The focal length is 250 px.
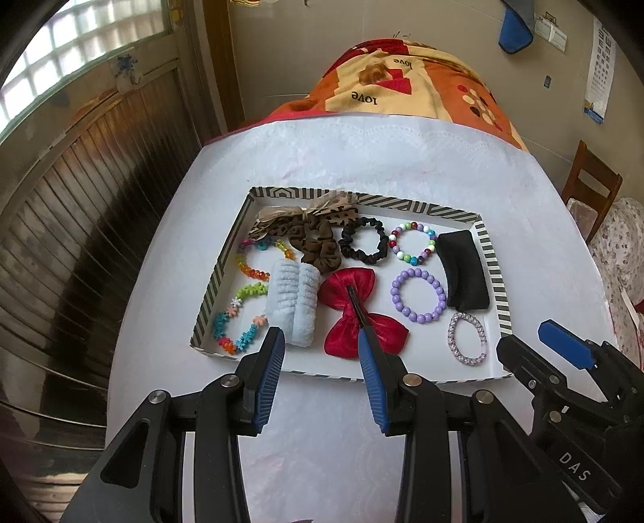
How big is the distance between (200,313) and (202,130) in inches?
22.70

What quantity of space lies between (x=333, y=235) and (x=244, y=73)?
662mm

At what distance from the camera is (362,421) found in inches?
7.94

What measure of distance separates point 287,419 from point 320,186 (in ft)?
1.047

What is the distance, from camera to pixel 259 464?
0.580ft

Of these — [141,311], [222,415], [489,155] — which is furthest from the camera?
[489,155]

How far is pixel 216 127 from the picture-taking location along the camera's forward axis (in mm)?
610

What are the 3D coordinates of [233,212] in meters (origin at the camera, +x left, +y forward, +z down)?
(0.131, 0.341, -0.085)

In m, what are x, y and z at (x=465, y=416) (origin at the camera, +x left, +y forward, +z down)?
(-0.048, 0.062, 0.049)

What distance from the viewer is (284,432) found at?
0.196 metres

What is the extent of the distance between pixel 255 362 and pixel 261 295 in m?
0.185

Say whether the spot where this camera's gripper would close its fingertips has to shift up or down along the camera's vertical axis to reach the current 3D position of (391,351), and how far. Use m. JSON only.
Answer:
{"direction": "down", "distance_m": 0.046}

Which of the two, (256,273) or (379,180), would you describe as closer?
(256,273)

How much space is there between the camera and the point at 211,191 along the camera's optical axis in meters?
0.365

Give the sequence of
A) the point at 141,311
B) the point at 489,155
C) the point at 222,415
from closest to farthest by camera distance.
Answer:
the point at 222,415 < the point at 141,311 < the point at 489,155

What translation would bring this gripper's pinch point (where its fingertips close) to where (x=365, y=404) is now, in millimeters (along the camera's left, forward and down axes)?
(-42, 80, 94)

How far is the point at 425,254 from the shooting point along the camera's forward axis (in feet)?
0.960

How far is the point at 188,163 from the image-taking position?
0.523m

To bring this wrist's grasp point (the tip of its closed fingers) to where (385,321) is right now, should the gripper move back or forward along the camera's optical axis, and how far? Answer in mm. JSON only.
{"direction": "forward", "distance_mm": 113}

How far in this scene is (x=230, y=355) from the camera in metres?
0.232

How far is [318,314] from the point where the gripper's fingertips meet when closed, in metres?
0.130

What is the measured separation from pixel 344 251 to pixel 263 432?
0.220 metres

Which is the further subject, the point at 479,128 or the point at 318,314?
the point at 479,128

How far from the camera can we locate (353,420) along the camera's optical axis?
20.3 cm

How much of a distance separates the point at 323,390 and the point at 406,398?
16.5 centimetres

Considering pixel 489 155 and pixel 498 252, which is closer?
pixel 498 252

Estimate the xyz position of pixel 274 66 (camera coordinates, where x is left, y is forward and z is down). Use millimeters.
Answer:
(142, 542, -607)
